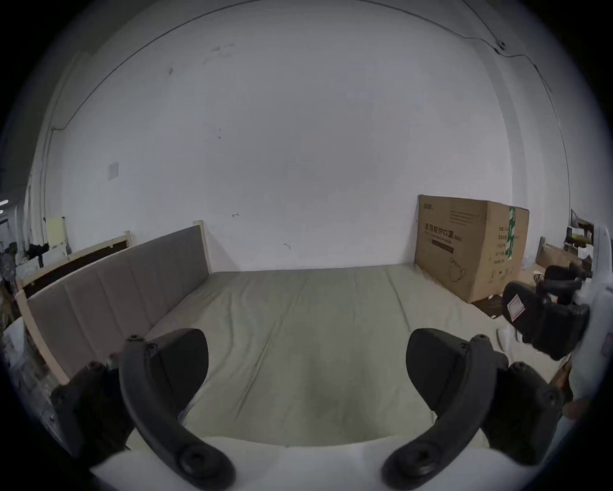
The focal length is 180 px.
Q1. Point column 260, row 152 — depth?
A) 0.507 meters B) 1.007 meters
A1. B

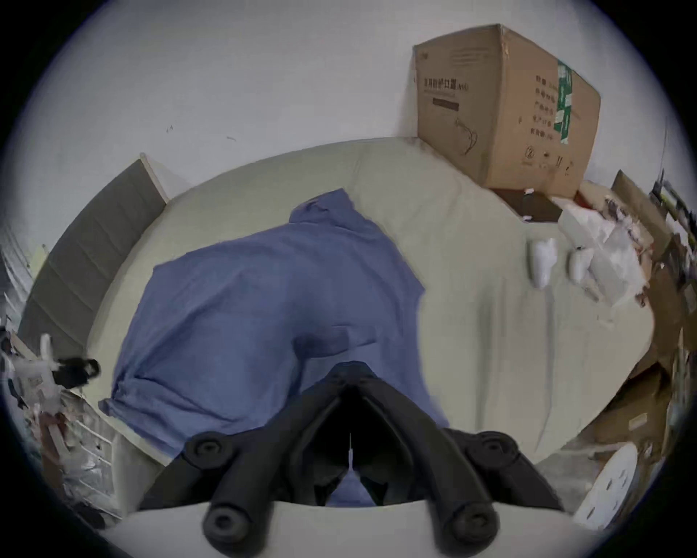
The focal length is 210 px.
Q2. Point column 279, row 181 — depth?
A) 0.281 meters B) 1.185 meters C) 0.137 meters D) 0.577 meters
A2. D

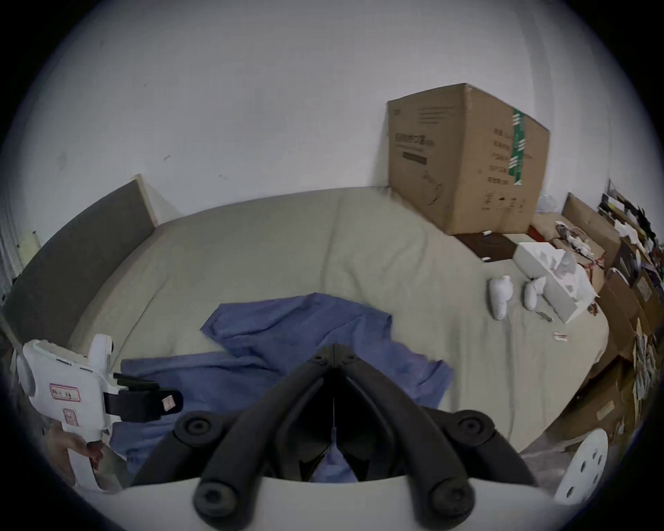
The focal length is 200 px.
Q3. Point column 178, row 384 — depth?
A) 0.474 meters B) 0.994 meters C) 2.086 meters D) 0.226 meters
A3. D

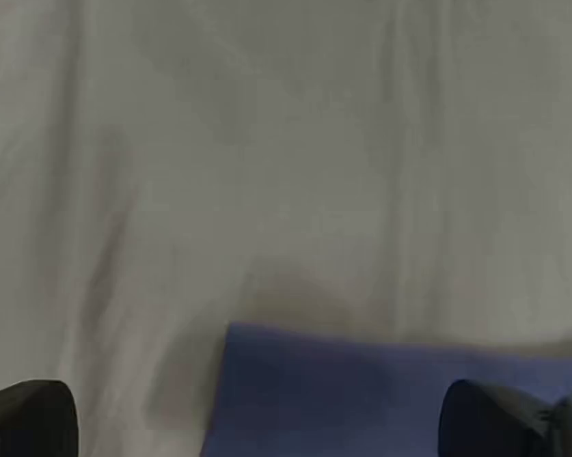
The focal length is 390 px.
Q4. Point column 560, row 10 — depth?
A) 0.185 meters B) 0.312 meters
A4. B

